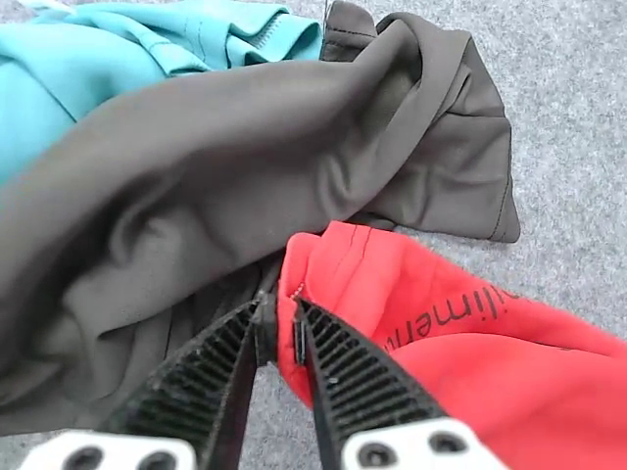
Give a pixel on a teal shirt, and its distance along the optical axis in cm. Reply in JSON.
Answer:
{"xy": [108, 59], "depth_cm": 15.4}

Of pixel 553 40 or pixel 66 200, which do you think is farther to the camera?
pixel 553 40

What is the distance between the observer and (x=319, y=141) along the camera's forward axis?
187mm

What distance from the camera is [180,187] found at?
0.506 ft

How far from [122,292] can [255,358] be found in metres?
0.06

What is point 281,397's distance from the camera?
226 mm

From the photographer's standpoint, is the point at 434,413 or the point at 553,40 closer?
the point at 434,413

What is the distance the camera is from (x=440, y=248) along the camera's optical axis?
0.25 metres

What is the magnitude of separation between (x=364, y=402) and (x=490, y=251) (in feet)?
0.63

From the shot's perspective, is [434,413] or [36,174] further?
[36,174]

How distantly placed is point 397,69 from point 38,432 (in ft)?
0.69

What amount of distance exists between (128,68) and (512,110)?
0.22m

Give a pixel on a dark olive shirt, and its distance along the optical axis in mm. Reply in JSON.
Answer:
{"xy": [225, 166], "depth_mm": 162}

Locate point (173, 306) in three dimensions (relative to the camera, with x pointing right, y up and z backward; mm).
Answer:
(-51, -30, -177)

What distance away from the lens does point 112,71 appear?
0.508 ft

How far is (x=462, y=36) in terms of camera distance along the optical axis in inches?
8.43

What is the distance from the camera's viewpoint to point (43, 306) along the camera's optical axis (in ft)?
0.48

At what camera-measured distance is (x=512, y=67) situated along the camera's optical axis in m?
0.27

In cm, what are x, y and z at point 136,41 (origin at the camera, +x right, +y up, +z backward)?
(-6.2, 7.1, -16.7)
